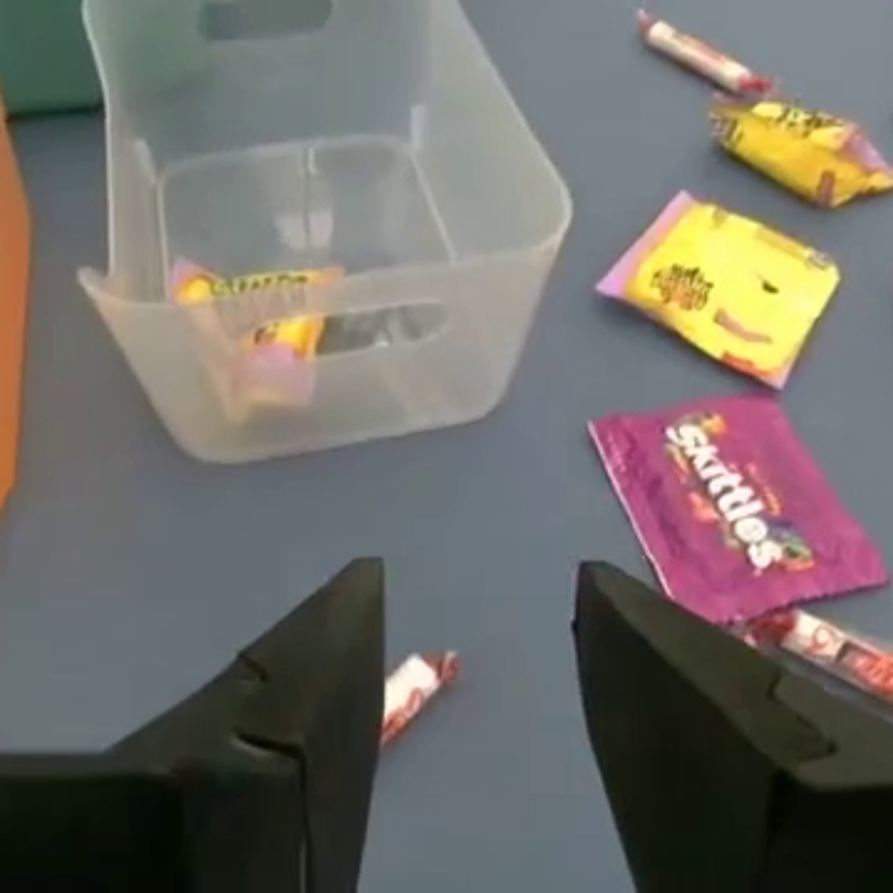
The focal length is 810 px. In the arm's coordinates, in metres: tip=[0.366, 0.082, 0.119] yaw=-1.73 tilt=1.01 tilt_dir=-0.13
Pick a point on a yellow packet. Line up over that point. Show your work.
Yellow packet: at (795, 140)
Going straight down, the gripper lands at: (477, 814)
Offset right in the picture ~ 0.152 m
Offset up in the picture ~ 0.271 m
Picture right, in the arm's axes = (cos(yaw), sin(yaw)) = (cos(-1.73), sin(-1.73)) = (-0.159, -0.987)
Picture up, in the arm's axes = (-sin(yaw), cos(yaw)) = (0.987, -0.159)
Move = offset right * picture right + offset up * picture up = 0.152 * (-0.159, -0.987) + 0.271 * (0.987, -0.159) = (0.243, -0.193) m
New position = tip + move = (0.366, 0.082) + (0.243, -0.193) = (0.609, -0.111) m
Distance to move = sqrt(0.243**2 + (-0.193)**2) = 0.310 m
Lined up already (within 0.02 m)? 0.310 >= 0.02, so no
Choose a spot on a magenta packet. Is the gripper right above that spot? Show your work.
Magenta packet: at (757, 544)
Going straight down, the gripper lands at: (477, 814)
Offset right in the picture ~ 0.093 m
Offset up in the picture ~ 0.080 m
Picture right, in the arm's axes = (cos(yaw), sin(yaw)) = (cos(-1.73), sin(-1.73)) = (-0.159, -0.987)
Picture up, in the arm's axes = (-sin(yaw), cos(yaw)) = (0.987, -0.159)
Move = offset right * picture right + offset up * picture up = 0.093 * (-0.159, -0.987) + 0.080 * (0.987, -0.159) = (0.064, -0.105) m
New position = tip + move = (0.366, 0.082) + (0.064, -0.105) = (0.430, -0.023) m
Distance to move = sqrt(0.064**2 + (-0.105)**2) = 0.123 m
Lined up (within 0.02 m)? 0.123 >= 0.02, so no
